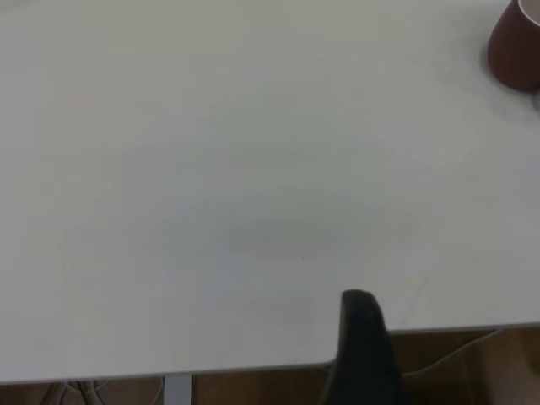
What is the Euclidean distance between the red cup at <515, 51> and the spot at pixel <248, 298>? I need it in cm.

About 36.2 cm apart.

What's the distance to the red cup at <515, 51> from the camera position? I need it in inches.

20.6 in from the camera.

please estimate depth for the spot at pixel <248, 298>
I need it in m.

0.469 m from the camera.

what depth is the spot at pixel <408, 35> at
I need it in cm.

Somewhere near 59.5 cm.

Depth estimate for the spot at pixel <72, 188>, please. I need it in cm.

Around 51.8 cm.

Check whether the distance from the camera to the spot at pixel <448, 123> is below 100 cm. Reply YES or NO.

YES

